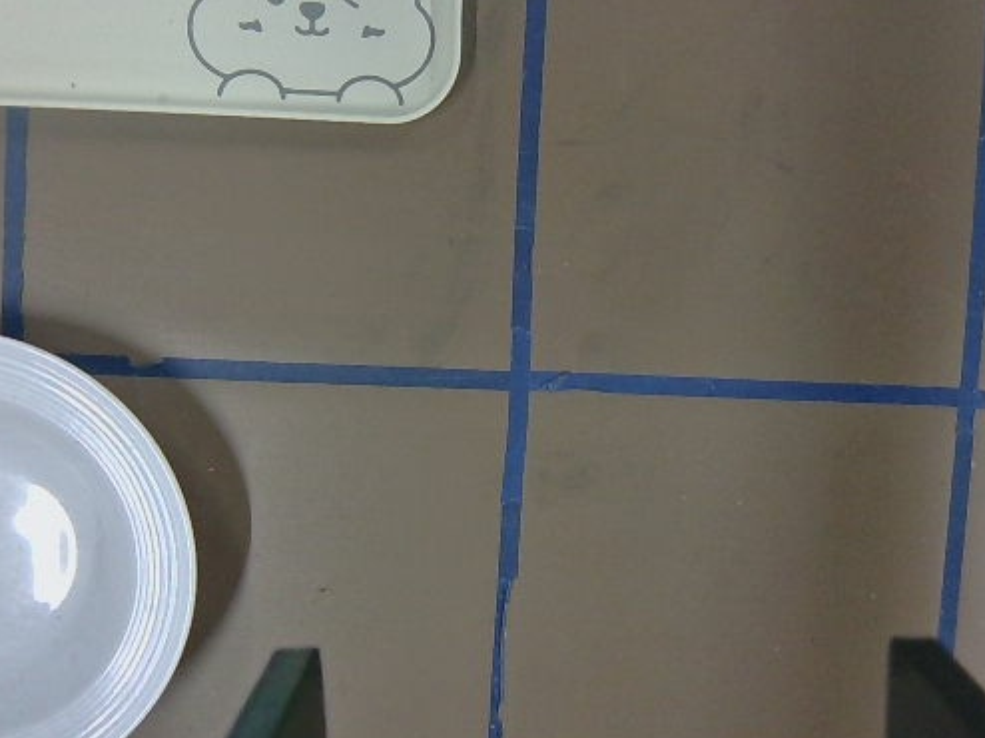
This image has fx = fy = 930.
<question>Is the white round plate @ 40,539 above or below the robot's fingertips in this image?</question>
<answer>above</answer>
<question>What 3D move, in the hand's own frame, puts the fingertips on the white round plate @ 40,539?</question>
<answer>24.9 centimetres left, 7.5 centimetres down and 27.9 centimetres forward</answer>
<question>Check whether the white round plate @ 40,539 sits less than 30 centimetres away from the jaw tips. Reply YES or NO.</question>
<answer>NO</answer>
